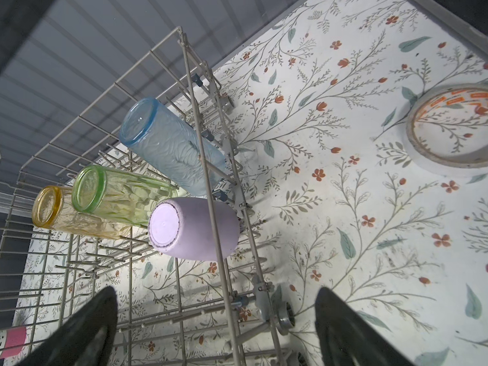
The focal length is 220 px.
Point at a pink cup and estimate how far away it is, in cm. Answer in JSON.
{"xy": [12, 337], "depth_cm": 54.9}
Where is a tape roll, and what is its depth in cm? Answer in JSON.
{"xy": [470, 124], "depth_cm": 23.8}
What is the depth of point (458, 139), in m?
0.239
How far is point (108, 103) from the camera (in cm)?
57.5
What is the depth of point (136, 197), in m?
0.311
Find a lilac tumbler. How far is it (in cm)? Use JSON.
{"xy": [180, 229], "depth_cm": 21.9}
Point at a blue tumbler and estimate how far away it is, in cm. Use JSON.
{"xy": [155, 133], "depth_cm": 25.2}
